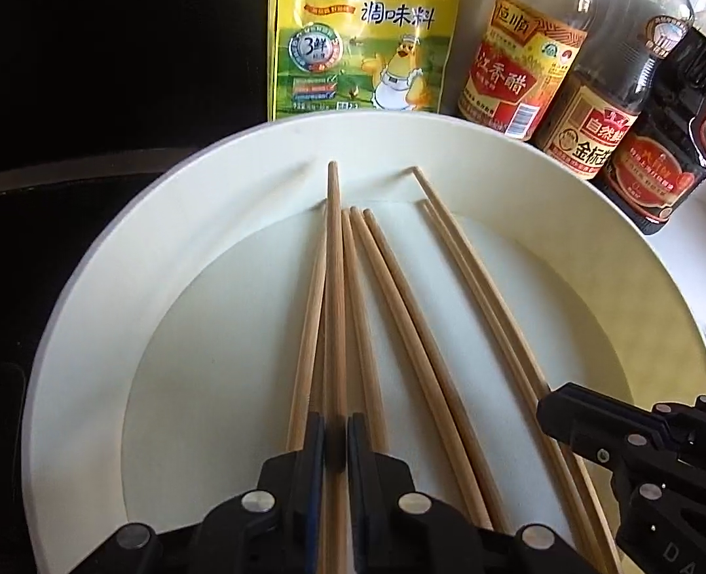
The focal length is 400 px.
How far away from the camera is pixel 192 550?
0.056 metres

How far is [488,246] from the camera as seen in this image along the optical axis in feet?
0.725

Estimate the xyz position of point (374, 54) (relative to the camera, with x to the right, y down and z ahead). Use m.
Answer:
(0.017, -0.165, 0.250)

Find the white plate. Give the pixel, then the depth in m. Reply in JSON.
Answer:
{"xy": [87, 305], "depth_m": 0.118}

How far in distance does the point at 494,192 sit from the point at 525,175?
0.069ft

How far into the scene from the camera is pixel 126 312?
0.143 m

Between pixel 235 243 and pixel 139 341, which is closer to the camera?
pixel 139 341

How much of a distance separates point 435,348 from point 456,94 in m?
0.215

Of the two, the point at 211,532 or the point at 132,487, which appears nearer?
the point at 211,532

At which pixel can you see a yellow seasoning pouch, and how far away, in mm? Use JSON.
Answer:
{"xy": [369, 16], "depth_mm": 234}

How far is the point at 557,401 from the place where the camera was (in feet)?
0.438

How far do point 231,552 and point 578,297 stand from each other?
0.743ft

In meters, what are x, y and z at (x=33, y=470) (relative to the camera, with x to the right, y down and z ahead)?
(-0.092, 0.051, 0.079)

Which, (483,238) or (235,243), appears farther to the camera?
(483,238)

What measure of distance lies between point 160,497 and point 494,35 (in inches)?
12.30

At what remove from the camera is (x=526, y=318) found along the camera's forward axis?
0.658 ft

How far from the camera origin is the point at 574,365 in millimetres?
191

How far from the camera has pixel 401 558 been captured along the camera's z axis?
0.064 meters

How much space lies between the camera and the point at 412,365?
0.572 ft
